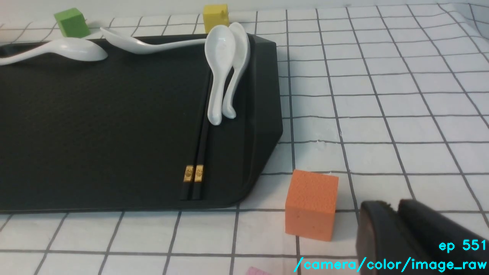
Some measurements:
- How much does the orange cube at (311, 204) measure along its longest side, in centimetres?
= 5.0
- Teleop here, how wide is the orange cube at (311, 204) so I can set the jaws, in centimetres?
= 3.5
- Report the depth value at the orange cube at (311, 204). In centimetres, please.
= 24.3
